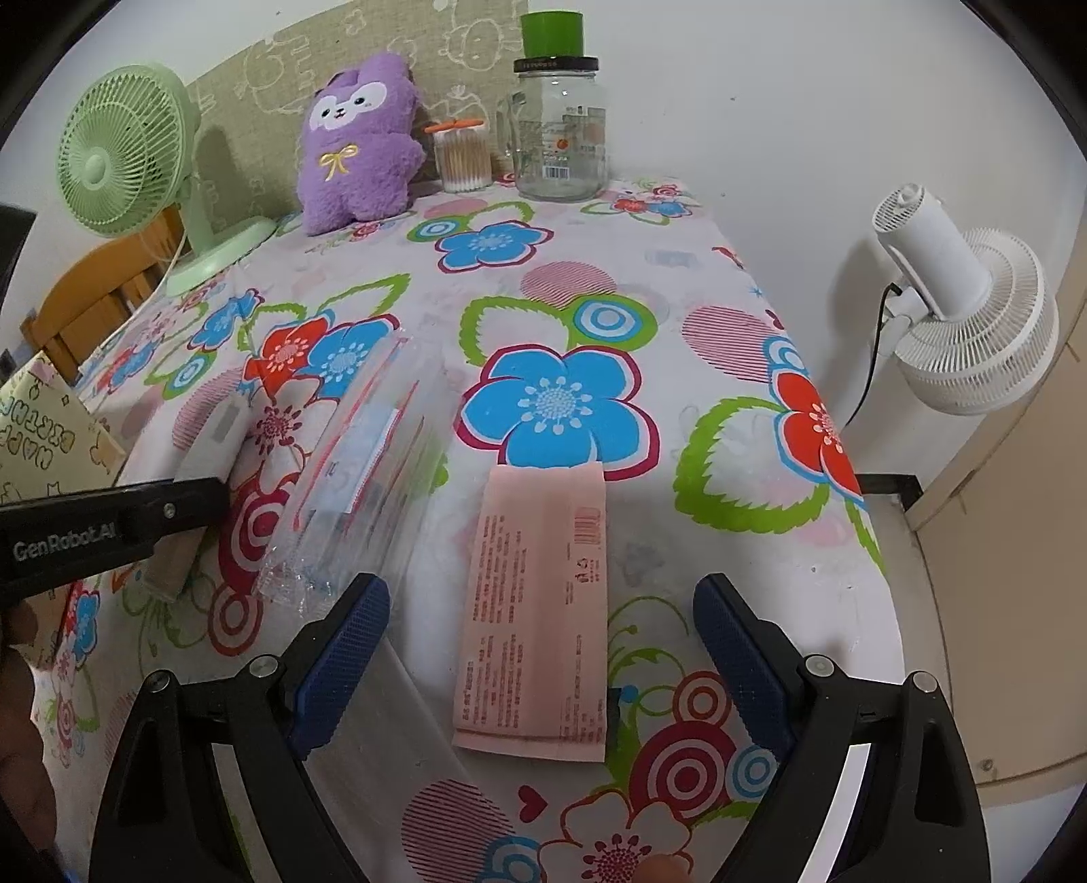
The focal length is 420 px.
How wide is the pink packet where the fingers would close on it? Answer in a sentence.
A grasp on the pink packet requires a jaw opening of about 1.5 in.
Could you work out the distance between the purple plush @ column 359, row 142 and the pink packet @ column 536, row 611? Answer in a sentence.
Going straight from the purple plush to the pink packet covers 16.6 in.
